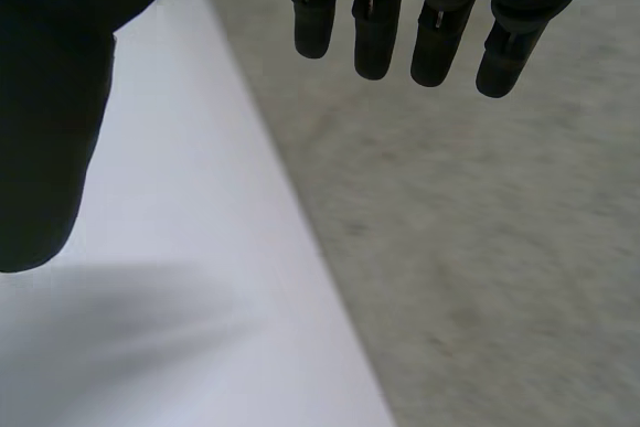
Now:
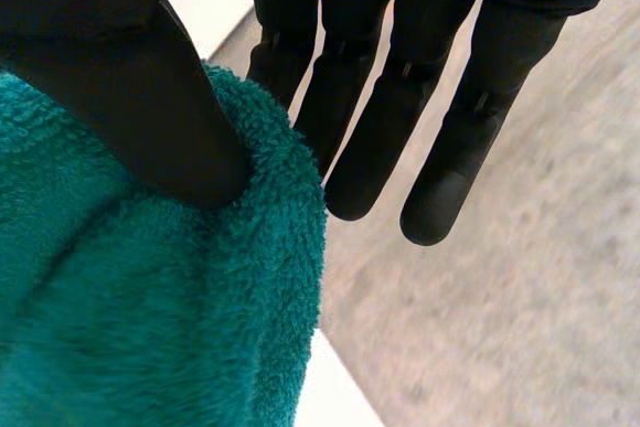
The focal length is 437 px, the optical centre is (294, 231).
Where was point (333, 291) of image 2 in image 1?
[299, 124]
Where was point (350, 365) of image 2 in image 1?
[300, 196]
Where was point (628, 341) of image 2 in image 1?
[557, 201]
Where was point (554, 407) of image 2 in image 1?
[475, 252]
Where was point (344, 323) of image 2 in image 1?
[303, 156]
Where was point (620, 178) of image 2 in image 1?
[602, 45]
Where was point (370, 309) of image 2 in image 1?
[330, 145]
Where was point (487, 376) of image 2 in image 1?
[423, 219]
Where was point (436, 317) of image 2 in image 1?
[391, 159]
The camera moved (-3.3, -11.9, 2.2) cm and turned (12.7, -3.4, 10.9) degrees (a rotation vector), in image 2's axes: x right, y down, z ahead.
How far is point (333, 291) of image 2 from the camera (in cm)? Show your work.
Match in image 1: (299, 124)
Lens distortion: small
Without the rotation = (299, 124) rotated by (-12.7, 3.4, -10.9) degrees = (314, 221)
Shift in y = 221 − 291 = -70 px
Pixels from centre = 221 − 231 = -10 px
Depth = (focal length × move down − pixels from centre × move ahead) ÷ shift = (437 × (-11.9) − (-10) × 2.2) ÷ (-70) = (-5200.3 − (-22)) ÷ (-70) = -5178.3 ÷ (-70) = 74.0 cm
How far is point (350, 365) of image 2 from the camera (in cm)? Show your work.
Match in image 1: (300, 196)
Lens distortion: small
Without the rotation = (300, 196) rotated by (-12.7, 3.4, -10.9) degrees = (329, 290)
Shift in y = 290 − 365 = -75 px
Pixels from centre = 290 − 231 = 59 px
Depth = (focal length × move down − pixels from centre × move ahead) ÷ shift = (437 × (-11.9) − 59 × 2.2) ÷ (-75) = (-5200.3 − 129.8) ÷ (-75) = -5330.1 ÷ (-75) = 71.1 cm
